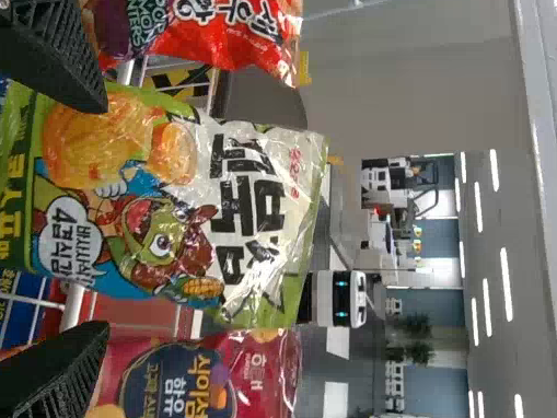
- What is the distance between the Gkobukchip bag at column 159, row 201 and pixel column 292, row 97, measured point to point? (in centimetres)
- Approx. 153.2 centimetres.
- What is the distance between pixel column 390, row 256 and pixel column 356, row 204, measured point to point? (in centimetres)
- Approx. 103.1 centimetres.
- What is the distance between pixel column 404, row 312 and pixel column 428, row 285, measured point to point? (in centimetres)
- Approx. 60.4 centimetres.
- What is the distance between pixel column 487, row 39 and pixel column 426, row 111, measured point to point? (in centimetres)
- Approx. 44.1 centimetres.
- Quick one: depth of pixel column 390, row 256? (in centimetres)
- Approx. 682.5 centimetres.
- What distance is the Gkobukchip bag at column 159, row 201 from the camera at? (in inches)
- Approx. 11.0 inches.
